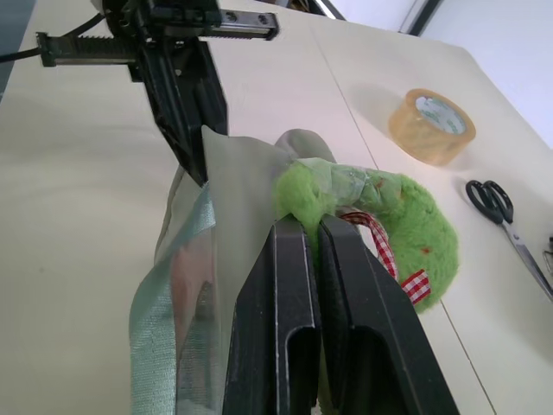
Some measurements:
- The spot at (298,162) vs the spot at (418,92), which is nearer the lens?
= spot at (298,162)
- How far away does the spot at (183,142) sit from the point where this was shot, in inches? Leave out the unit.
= 6.1
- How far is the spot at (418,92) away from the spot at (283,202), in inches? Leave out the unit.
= 17.9
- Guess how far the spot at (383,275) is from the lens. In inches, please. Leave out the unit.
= 2.6
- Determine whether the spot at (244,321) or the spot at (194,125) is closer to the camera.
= spot at (244,321)
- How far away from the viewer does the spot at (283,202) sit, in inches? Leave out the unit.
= 3.7
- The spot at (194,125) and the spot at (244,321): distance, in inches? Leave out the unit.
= 4.6
